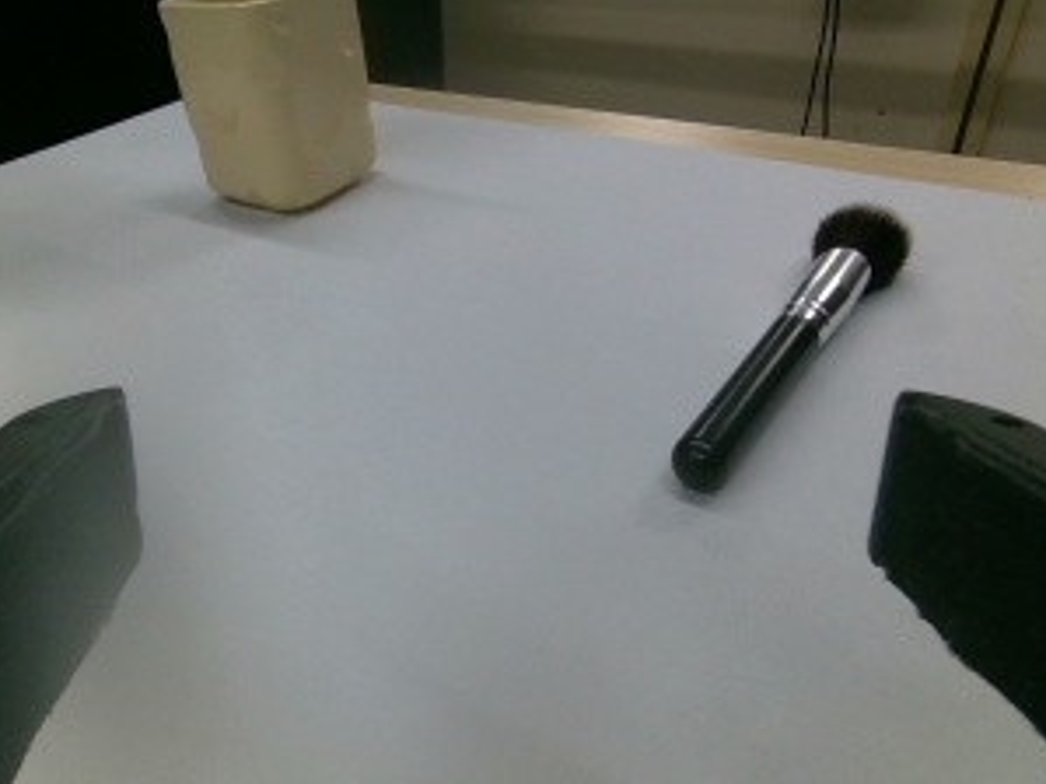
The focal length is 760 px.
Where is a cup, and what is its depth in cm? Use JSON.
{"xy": [260, 29], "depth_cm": 35.7}
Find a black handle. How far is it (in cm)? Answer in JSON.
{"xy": [708, 442], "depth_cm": 21.5}
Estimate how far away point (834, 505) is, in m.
0.21
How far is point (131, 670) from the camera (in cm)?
19.0
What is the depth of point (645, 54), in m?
1.48
